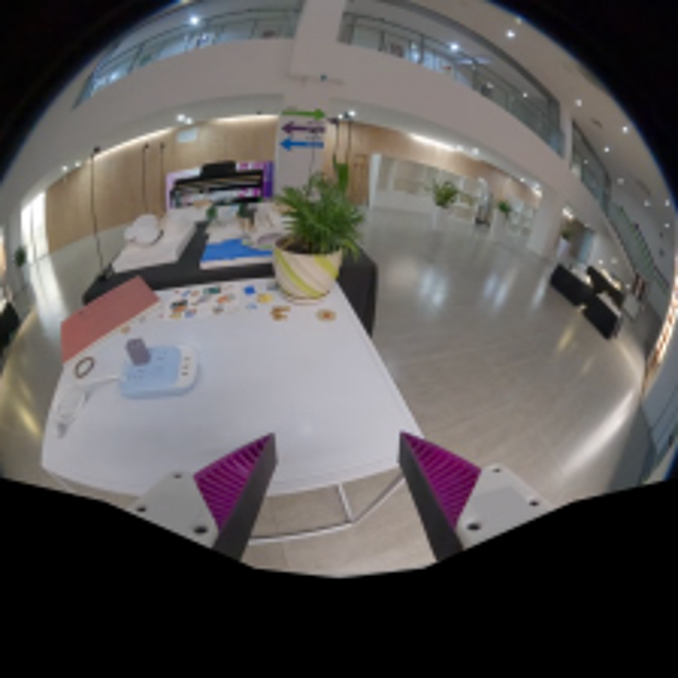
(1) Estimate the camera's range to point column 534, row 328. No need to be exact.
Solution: 249 cm
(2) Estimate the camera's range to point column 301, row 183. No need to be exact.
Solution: 313 cm
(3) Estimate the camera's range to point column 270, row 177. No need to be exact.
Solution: 381 cm
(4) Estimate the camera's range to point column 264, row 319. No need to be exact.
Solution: 63 cm
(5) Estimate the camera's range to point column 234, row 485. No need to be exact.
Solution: 9 cm
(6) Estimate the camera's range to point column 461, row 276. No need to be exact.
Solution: 323 cm
